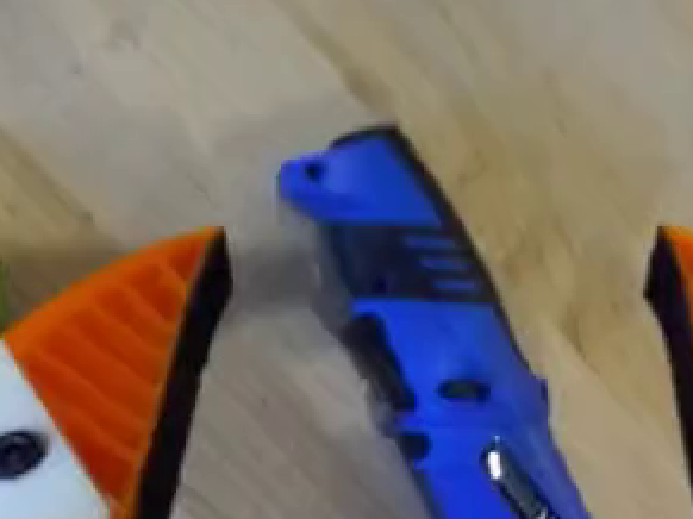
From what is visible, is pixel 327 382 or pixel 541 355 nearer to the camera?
pixel 327 382

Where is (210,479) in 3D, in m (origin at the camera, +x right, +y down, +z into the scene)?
(-0.043, 0.072, 0.292)

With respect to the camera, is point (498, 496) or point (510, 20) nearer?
point (498, 496)

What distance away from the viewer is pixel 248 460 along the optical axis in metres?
0.30

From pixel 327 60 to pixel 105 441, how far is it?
0.649 feet

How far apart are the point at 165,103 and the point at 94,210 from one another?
0.04 meters

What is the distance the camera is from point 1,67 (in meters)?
0.27

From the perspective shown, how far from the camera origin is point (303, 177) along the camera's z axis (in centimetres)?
27.0

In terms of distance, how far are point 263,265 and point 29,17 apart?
104mm

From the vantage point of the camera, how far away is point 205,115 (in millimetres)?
288

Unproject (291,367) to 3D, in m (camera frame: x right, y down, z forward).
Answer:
(-0.018, 0.037, 0.300)

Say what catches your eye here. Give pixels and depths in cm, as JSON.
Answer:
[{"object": "blue screwdriver", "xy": [439, 391], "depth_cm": 24.7}]

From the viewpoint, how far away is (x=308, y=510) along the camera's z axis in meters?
0.30

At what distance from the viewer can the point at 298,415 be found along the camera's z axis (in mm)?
301

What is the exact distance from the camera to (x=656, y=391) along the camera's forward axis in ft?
1.15

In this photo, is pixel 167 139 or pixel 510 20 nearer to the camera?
pixel 167 139

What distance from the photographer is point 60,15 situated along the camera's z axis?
273 millimetres

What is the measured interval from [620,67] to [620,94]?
1.1 cm
